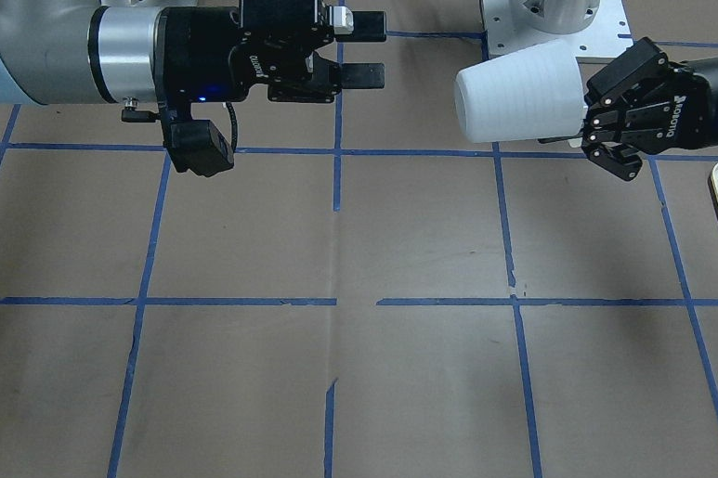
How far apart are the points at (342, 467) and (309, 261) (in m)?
0.267
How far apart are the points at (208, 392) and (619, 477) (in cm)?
50.0
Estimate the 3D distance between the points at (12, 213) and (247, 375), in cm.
41.1
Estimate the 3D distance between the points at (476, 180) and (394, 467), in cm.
41.5
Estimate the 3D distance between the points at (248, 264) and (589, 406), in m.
0.474
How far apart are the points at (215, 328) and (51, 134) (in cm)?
40.6
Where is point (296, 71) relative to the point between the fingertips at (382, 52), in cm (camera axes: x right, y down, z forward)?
-7.0, 1.5, 0.6
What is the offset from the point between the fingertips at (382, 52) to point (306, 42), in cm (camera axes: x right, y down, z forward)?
-5.6, 0.4, -4.9
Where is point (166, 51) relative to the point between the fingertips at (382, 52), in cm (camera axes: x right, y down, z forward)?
-16.1, 0.9, -3.9
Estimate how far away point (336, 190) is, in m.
0.940
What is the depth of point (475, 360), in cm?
82.4
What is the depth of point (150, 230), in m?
0.896
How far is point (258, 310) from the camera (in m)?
0.840
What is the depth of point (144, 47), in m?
0.484
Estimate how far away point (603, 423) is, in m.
0.793
